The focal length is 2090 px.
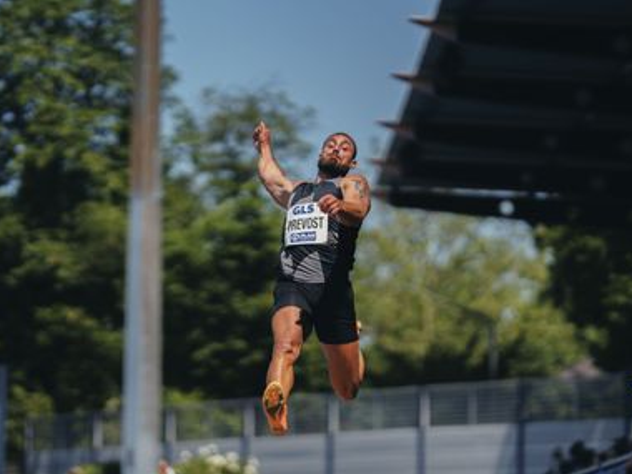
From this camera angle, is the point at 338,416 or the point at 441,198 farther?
the point at 338,416

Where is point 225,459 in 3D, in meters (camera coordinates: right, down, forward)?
(-1.78, 4.37, 40.96)

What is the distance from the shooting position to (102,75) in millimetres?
67671

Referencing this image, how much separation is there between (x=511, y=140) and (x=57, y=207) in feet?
128

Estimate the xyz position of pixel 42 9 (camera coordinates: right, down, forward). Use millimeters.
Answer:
(-8796, -7325, 67171)

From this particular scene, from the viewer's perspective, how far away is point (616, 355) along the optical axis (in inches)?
1937

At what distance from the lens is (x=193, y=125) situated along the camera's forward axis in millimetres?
76559

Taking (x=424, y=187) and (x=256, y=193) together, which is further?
(x=256, y=193)

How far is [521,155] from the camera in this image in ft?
99.5

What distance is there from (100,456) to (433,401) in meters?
10.4

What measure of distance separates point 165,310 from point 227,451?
2169cm

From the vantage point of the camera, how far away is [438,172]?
31.7 metres

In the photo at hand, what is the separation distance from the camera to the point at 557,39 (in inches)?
971

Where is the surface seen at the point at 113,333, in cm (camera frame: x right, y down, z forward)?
(-630, 301, 6512)

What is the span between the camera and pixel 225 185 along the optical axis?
7137 cm

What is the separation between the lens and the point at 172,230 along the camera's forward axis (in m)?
68.7

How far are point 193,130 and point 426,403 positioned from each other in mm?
34951

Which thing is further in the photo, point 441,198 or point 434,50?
point 441,198

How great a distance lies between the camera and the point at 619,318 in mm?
47920

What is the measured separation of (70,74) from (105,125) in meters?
2.01

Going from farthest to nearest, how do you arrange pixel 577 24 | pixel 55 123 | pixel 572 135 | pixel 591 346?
pixel 55 123
pixel 591 346
pixel 572 135
pixel 577 24

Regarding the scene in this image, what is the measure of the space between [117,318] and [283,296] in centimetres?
5398

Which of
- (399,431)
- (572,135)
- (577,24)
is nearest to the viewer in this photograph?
(577,24)
